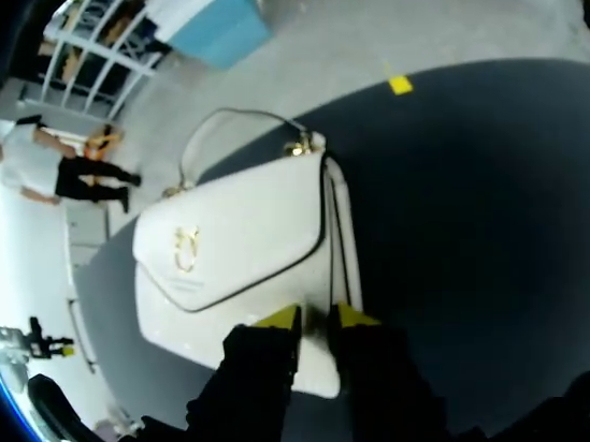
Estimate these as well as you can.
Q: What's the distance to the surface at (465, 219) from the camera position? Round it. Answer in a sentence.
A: The picture puts the surface at (465, 219) at a depth of 0.12 metres.
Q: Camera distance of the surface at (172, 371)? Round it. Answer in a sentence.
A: The camera sees the surface at (172, 371) at a depth of 0.26 metres.
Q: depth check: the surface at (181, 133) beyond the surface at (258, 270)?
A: Yep
